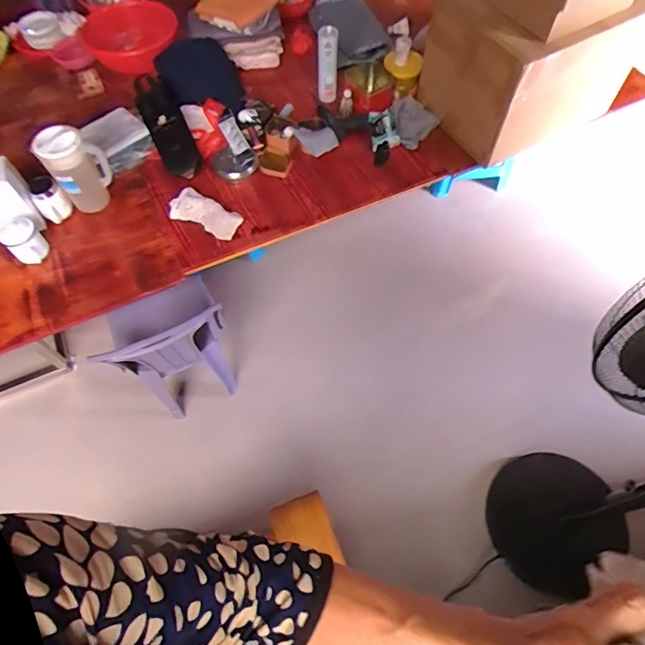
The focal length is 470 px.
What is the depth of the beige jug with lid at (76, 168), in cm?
135.8
